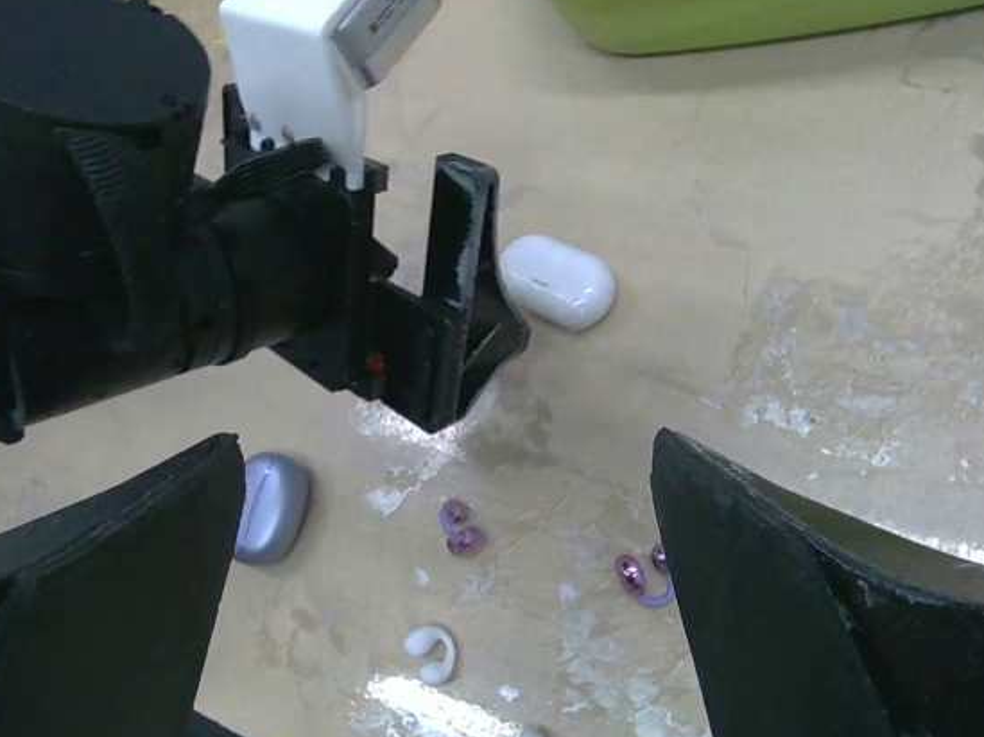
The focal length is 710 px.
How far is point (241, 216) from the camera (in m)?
0.229
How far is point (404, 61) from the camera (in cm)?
50.1
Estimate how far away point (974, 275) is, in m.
0.308
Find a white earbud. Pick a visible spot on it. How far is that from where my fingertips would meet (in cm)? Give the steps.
Where the fingertips would meet: pixel (444, 447), depth ≈ 14.9 cm
White earbud: pixel (427, 637), depth ≈ 34.7 cm
Forward = object depth - fingertip depth = 34.7 - 14.9 = 19.8 cm
Right of the fingertips ≈ -1.1 cm
Down from the fingertips ≈ 11.8 cm
Straight-line distance = √(forward² + right² + down²) = √(19.8² + (-1.1)² + 11.8²) = 23.1 cm
